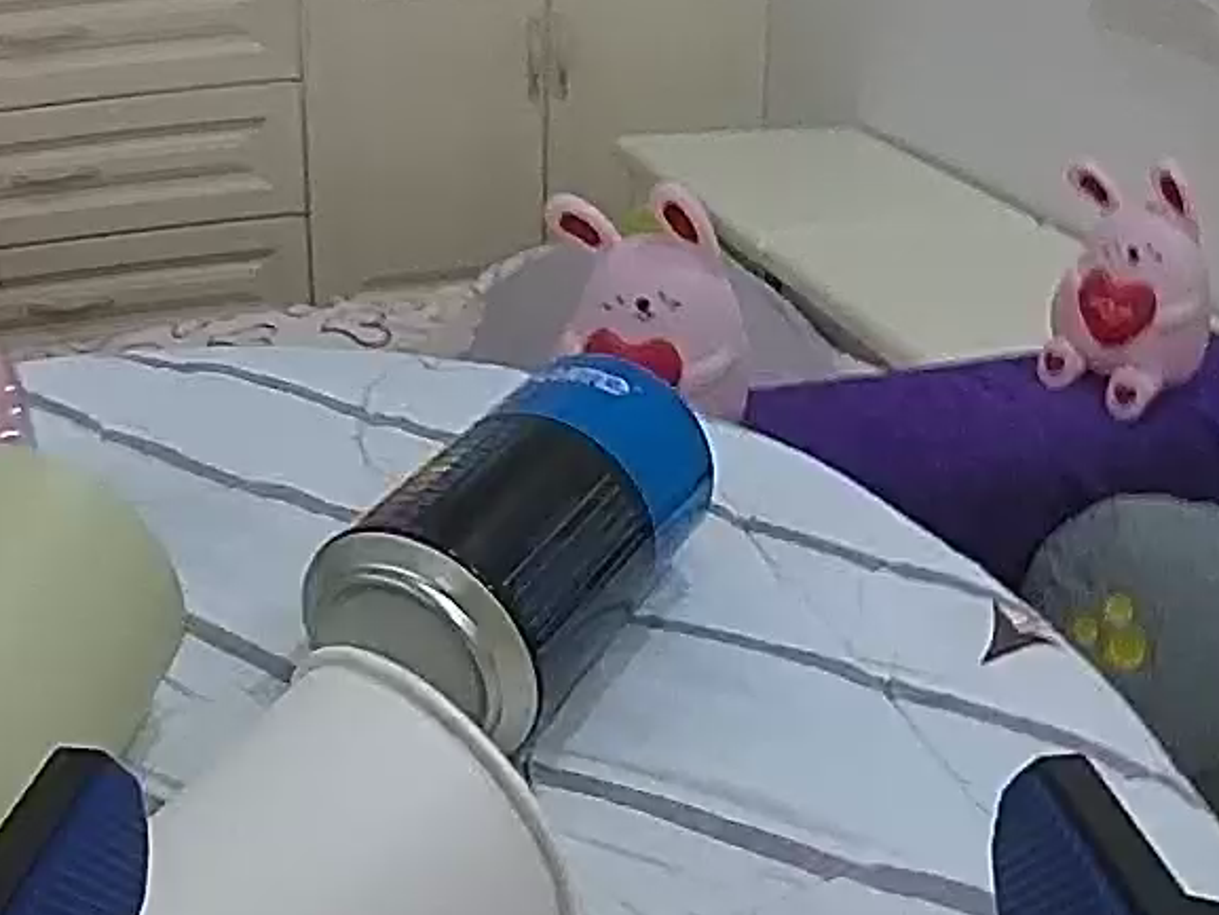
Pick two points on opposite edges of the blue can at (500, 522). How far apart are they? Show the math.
True size ≈ 6.2 cm
Endpoints: (424, 464), (624, 616)
Size in pixels = √((624 − 424)² + (616 − 464)²) = 251 px
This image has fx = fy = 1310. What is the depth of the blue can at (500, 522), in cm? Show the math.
Distance = focal length × true size / size in pixels = 1310 × 6.2 / 251 = 32.4 cm
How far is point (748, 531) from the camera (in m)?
0.40
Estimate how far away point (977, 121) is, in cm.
162.7
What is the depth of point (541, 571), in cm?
29.6
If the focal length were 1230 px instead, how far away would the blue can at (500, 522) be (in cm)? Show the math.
Distance = focal length × true size / size in pixels = 1230 × 6.2 / 251 = 30.4 cm
